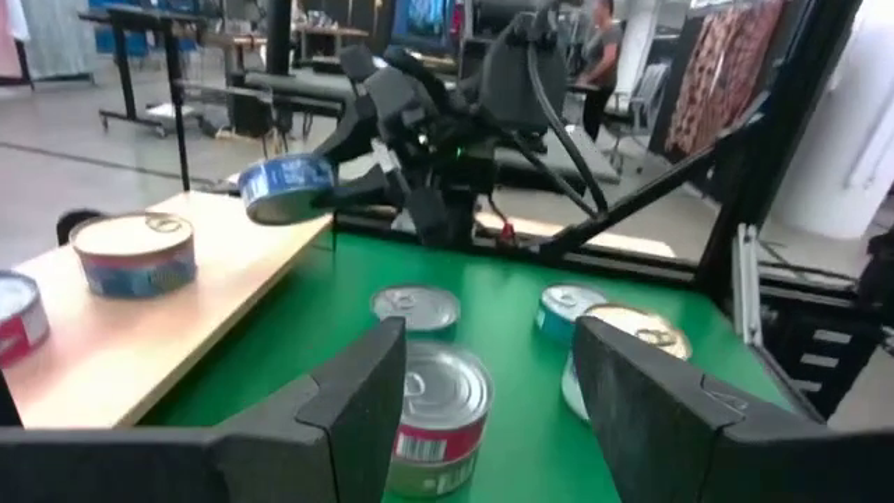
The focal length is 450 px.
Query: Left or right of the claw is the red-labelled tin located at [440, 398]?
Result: left
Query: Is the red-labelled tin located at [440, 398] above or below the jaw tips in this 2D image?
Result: below
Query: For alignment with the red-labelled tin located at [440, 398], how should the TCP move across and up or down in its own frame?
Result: 1.7 cm to the left; 12.7 cm down
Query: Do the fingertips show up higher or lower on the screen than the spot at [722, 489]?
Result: higher
